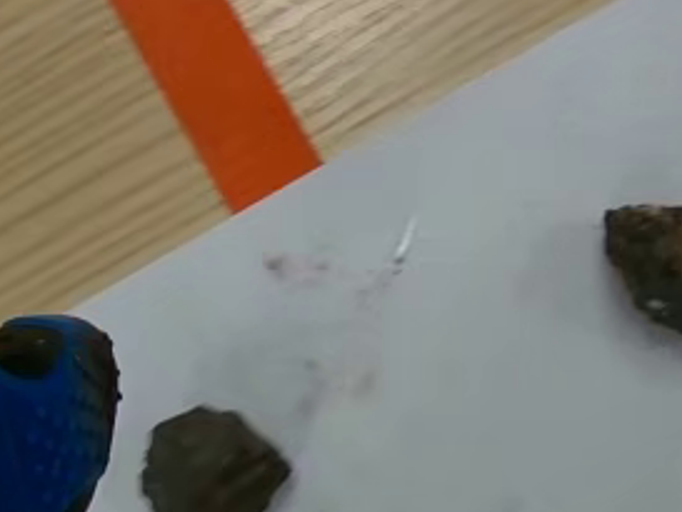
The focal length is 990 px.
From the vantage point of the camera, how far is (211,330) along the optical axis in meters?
0.19

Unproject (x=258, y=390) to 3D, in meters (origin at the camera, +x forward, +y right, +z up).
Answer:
(0.186, -0.015, -0.026)

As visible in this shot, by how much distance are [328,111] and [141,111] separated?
3.6cm

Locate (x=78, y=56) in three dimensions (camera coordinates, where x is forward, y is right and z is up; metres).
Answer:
(0.198, -0.050, 0.038)

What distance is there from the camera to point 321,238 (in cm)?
19.1

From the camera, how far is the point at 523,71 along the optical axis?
0.637 feet

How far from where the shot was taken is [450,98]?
0.19 metres

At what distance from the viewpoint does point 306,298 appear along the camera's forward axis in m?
0.19

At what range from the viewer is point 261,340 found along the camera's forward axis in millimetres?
188

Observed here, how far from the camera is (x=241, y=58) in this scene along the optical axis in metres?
0.20

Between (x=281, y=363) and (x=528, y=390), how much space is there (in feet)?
0.15

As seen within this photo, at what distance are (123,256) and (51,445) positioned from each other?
0.312 ft

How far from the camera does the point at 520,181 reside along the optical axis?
191 millimetres

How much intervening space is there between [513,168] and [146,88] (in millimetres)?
72

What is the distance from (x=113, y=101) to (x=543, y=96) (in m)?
0.08

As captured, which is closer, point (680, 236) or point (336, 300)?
point (680, 236)

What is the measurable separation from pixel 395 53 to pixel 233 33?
0.103 feet

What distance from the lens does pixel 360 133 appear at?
0.19 m

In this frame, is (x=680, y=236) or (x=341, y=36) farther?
(x=341, y=36)

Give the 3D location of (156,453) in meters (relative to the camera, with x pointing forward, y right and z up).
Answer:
(0.170, -0.032, -0.034)
